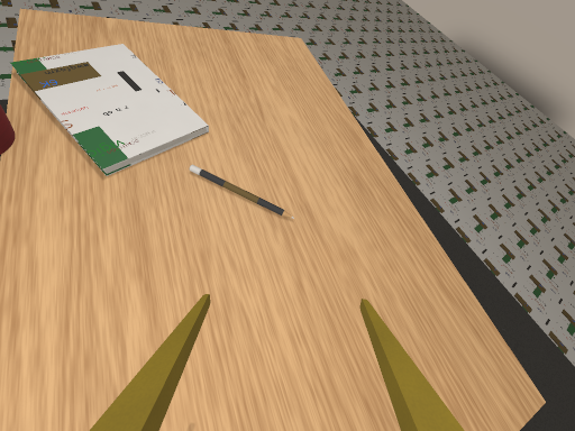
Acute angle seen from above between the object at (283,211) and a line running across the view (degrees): 22
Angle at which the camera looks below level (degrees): 56
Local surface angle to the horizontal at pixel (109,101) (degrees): 0
